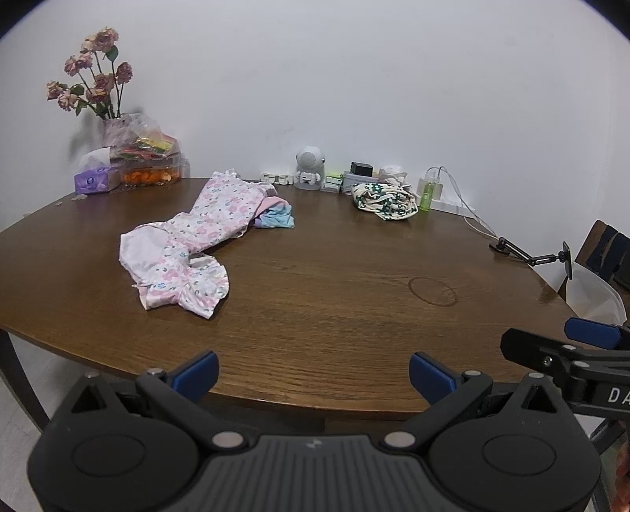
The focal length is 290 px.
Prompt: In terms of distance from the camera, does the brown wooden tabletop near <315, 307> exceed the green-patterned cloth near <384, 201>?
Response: no

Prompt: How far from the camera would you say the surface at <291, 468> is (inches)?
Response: ~2.0 inches

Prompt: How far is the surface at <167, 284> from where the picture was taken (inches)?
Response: ~12.4 inches

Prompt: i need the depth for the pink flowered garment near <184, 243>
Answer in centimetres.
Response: ~38.2 centimetres

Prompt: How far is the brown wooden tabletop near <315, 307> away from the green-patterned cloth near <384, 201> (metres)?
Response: ~0.446 metres

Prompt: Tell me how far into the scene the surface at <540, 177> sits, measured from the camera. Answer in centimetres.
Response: ~79.6 centimetres

